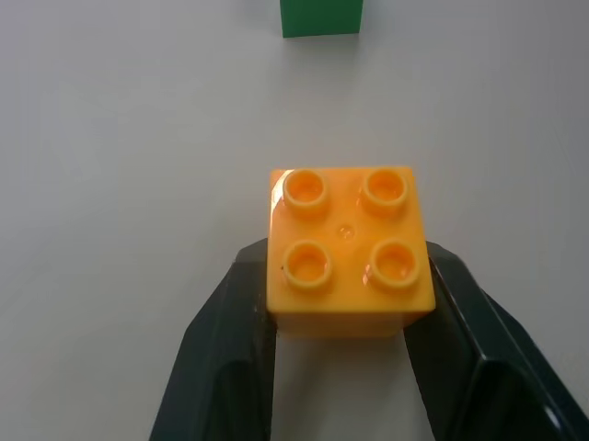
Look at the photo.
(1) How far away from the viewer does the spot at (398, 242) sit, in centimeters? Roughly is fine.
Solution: 7 centimeters
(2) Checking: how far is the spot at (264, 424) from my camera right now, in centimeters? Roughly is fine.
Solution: 7 centimeters
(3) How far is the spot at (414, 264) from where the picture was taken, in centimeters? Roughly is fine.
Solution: 7 centimeters
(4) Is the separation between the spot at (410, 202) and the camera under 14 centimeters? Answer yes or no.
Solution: yes
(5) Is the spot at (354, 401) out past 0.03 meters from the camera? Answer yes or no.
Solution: yes
